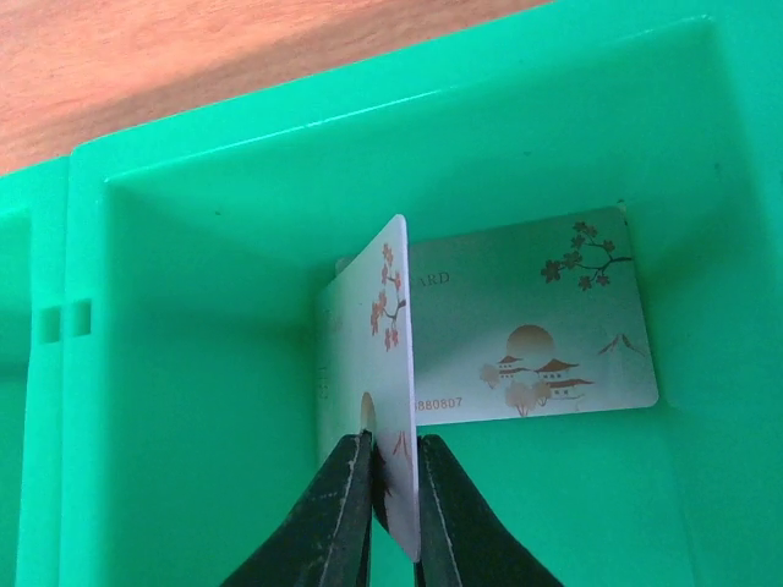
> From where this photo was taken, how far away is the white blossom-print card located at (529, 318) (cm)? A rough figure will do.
The white blossom-print card located at (529, 318) sits about 13cm away.
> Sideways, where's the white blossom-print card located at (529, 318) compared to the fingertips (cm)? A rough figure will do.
4cm right or so.
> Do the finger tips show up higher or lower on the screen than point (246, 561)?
The finger tips are higher in the photo.
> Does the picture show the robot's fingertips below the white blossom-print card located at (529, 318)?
Yes.
